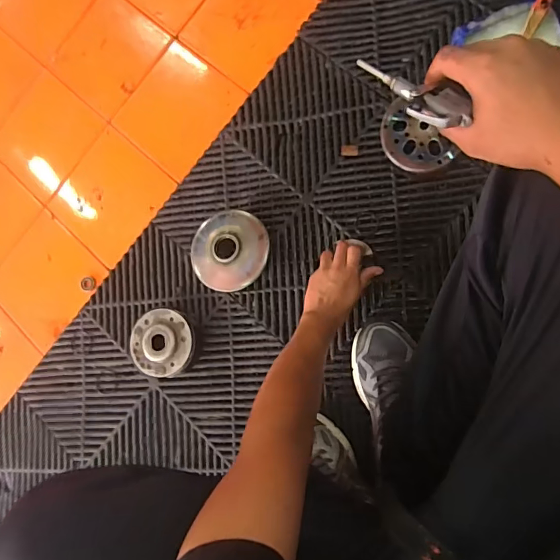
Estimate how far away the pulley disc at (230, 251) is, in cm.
73.5
